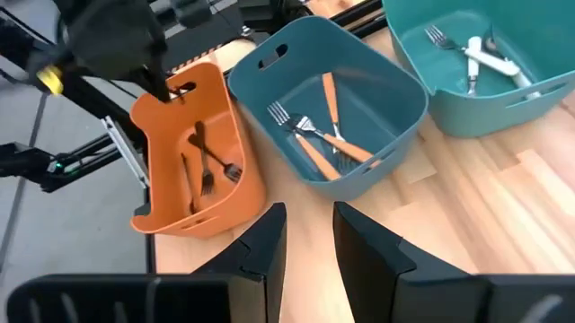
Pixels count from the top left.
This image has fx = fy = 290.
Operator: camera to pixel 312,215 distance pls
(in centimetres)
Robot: Somewhere near 44.0 cm.
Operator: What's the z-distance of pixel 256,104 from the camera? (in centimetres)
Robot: Maybe 51.3 cm.
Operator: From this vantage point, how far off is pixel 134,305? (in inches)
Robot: About 1.4 in.
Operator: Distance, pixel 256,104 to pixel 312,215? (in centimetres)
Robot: approx 21.7 cm
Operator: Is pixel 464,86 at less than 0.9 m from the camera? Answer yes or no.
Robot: Yes.
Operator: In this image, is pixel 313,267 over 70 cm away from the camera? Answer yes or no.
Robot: No.
